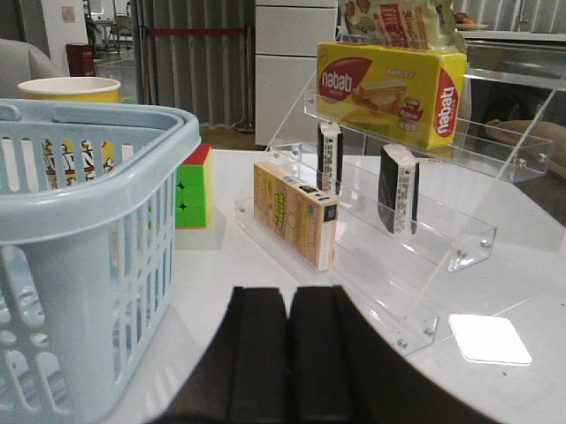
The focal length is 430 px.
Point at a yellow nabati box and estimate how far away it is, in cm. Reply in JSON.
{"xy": [388, 84], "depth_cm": 45.9}
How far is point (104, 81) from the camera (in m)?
0.576
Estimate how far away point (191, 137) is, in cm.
33.9
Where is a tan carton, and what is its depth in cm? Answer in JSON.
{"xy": [295, 212], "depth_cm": 49.4}
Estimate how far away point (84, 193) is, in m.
0.209
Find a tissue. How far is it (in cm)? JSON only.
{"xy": [400, 189], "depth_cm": 39.5}
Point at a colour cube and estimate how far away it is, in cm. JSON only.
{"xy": [195, 185], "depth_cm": 55.4}
